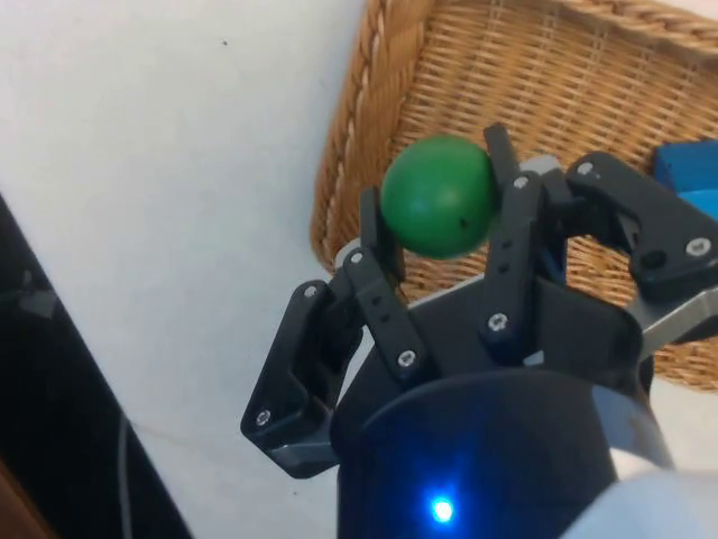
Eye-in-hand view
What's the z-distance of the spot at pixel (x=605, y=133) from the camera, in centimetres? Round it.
The distance between the lens and the spot at pixel (x=605, y=133) is 37 centimetres.
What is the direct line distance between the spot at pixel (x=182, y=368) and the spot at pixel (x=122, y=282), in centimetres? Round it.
The segment joining the spot at pixel (x=182, y=368) and the spot at pixel (x=122, y=282) has a length of 9 centimetres.
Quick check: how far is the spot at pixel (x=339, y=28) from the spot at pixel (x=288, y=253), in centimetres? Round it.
Measured point to point, the spot at pixel (x=339, y=28) and the spot at pixel (x=288, y=253) are 15 centimetres apart.
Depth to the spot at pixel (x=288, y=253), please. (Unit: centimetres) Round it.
The spot at pixel (x=288, y=253) has a depth from the camera of 46 centimetres.
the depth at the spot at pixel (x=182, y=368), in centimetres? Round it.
The spot at pixel (x=182, y=368) appears at a camera distance of 54 centimetres.
